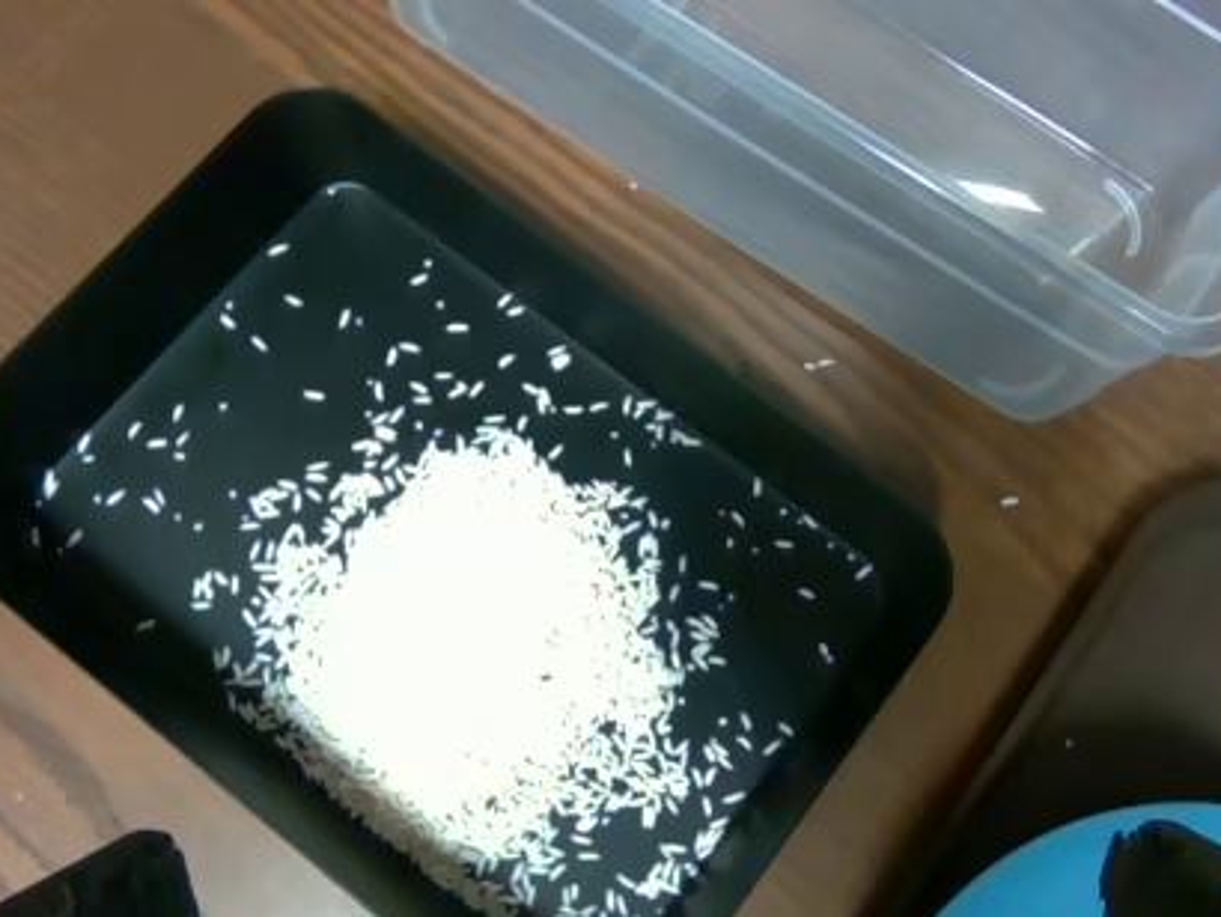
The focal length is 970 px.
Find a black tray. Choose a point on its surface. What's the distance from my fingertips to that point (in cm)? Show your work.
Where the fingertips would meet: pixel (635, 880), depth ≈ 9.5 cm
Black tray: pixel (317, 180), depth ≈ 34.1 cm
Ahead = object depth − fingertip depth = 34.1 − 9.5 = 24.6 cm
Right of the fingertips ≈ -11.5 cm
Down from the fingertips ≈ -16.1 cm
Total distance = √(ahead² + right² + down²) = √(24.6² + (-11.5)² + (-16.1)²) = 31.6 cm
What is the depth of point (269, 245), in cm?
34.0
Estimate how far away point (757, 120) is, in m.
0.280
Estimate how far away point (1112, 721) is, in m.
0.319
